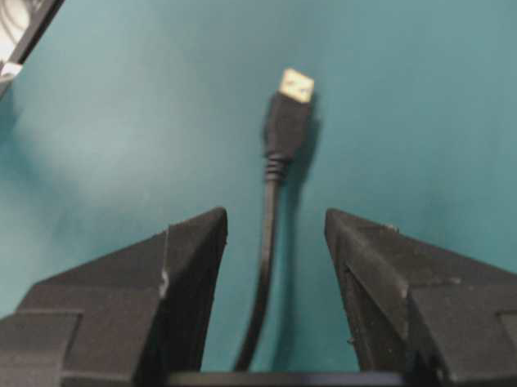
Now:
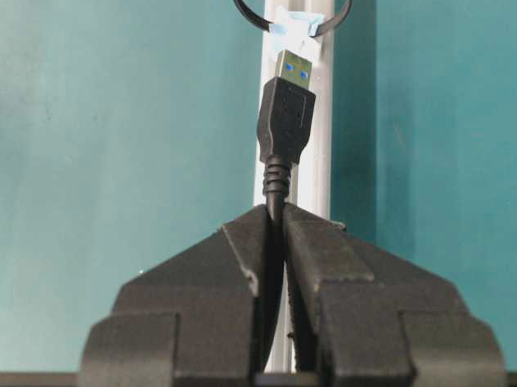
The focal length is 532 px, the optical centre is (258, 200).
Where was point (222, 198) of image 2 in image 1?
out of view
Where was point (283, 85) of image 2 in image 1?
moved
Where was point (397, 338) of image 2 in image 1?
on the gripper
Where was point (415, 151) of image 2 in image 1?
out of view
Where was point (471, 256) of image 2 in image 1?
out of view
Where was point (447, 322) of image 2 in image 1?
on the gripper
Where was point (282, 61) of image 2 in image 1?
moved
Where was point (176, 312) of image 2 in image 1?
on the gripper
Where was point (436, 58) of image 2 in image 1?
out of view
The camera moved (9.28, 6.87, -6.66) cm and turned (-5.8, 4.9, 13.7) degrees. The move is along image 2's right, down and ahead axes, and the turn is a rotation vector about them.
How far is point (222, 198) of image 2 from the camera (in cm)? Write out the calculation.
In image 1: out of view, so can't triangulate
Depth ≈ 23.2 cm
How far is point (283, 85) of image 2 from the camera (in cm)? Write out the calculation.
In image 1: it moved, so can't triangulate
Depth ≈ 13.3 cm
